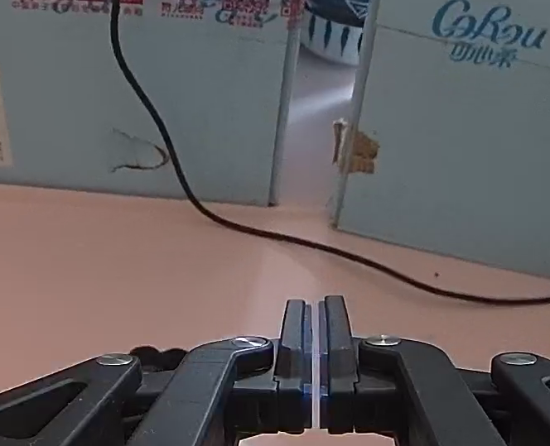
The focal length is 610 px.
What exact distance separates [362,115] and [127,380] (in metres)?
0.249

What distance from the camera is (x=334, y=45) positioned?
0.496 m

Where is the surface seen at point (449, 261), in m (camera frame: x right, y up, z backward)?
(0.104, -0.024, -0.361)

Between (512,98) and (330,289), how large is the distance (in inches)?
5.55

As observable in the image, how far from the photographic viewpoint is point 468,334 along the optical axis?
32.2cm

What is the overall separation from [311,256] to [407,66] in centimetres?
12.4

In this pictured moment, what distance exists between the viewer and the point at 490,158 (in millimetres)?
309

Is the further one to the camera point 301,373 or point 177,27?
point 177,27

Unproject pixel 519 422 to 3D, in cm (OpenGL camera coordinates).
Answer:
(3.3, -2.8, -7.8)

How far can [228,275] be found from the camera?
340mm

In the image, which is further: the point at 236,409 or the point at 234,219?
the point at 234,219

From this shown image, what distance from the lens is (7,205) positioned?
359mm

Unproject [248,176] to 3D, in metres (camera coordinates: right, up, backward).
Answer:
(-0.015, 0.027, -0.364)

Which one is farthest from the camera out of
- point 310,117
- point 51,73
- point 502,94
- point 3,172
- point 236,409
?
point 310,117

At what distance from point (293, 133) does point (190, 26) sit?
158 millimetres

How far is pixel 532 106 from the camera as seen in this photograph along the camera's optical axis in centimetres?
28.3

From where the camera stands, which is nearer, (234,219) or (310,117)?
(234,219)

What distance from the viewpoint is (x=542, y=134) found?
29.1 cm

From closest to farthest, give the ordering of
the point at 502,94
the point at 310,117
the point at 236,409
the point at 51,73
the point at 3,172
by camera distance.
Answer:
the point at 236,409
the point at 502,94
the point at 51,73
the point at 3,172
the point at 310,117

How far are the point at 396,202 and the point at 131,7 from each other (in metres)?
0.179

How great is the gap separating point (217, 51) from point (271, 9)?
3.7 cm

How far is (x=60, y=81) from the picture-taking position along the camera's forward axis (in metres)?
0.323

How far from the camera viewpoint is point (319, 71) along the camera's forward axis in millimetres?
514
